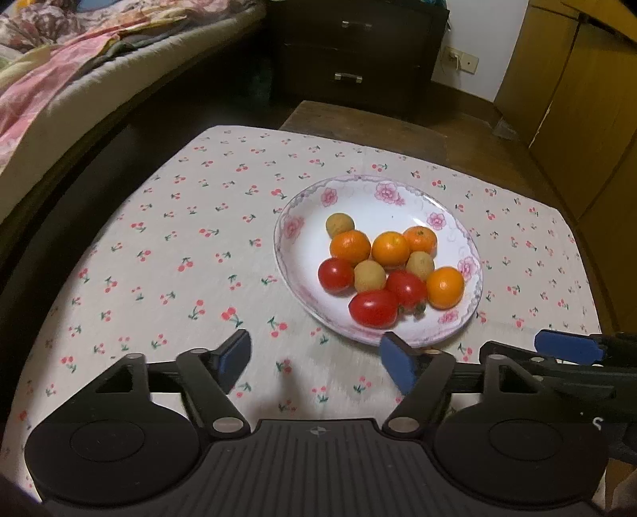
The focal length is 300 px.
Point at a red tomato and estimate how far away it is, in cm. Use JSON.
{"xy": [335, 271], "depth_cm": 22.6}
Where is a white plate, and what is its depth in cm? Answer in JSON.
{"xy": [379, 205], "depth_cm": 30.3}
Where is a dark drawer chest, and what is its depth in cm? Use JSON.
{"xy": [368, 54], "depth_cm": 77.9}
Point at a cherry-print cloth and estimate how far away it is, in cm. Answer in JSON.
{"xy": [180, 270], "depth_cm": 24.7}
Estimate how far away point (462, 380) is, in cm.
8.3
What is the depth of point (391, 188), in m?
0.298
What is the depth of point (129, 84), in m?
0.281
